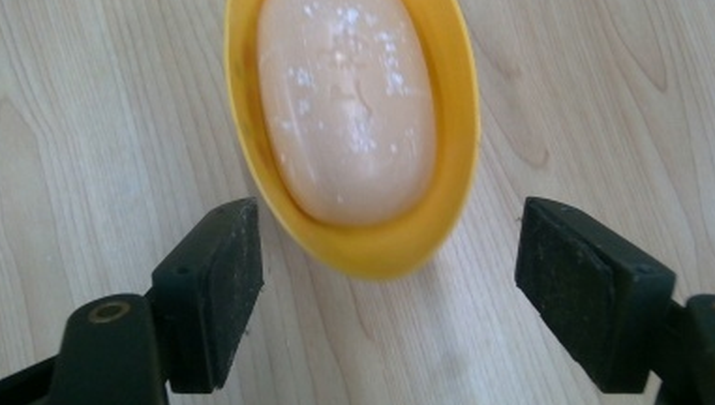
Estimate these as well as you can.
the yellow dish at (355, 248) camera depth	13 centimetres.
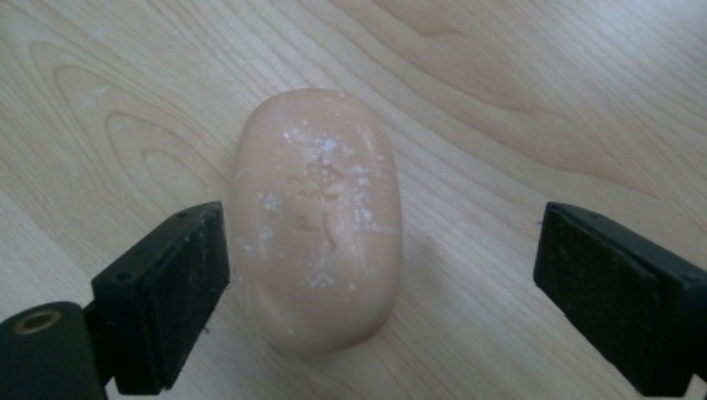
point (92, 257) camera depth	13 centimetres.
